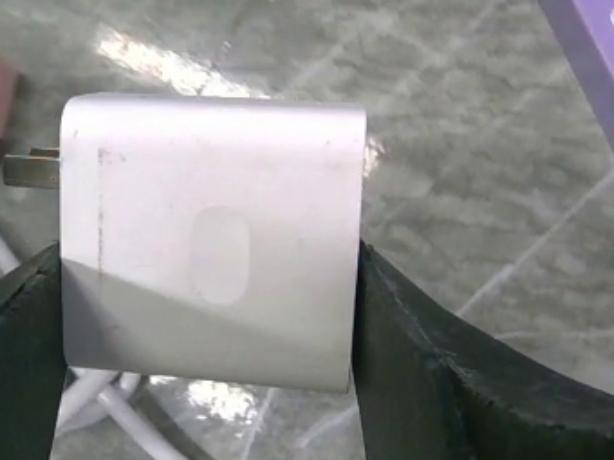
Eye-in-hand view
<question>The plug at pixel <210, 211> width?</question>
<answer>Around 0.054 m, I'd say.</answer>
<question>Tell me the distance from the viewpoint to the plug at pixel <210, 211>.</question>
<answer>It's 0.126 m away.</answer>
